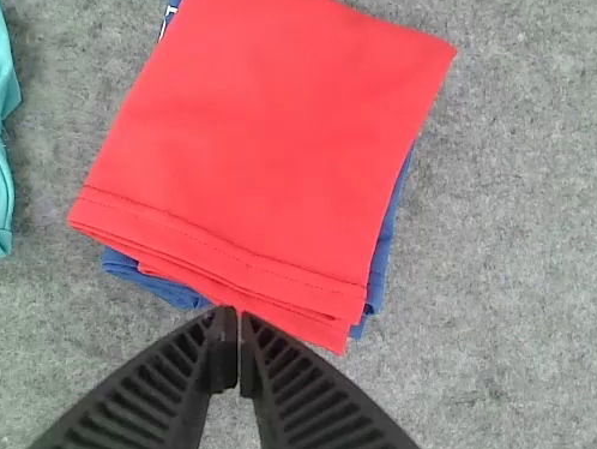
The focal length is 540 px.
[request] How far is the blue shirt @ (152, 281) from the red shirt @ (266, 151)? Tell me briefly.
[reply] Taking depth into account, the blue shirt @ (152, 281) and the red shirt @ (266, 151) are 0.083 m apart.
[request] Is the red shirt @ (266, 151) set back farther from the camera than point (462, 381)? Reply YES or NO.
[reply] NO.
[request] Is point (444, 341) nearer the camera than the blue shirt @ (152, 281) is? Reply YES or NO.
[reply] NO.
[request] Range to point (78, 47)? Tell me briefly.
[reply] Looking through the camera, point (78, 47) is about 0.276 m away.
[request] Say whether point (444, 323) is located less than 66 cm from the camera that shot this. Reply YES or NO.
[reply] YES.
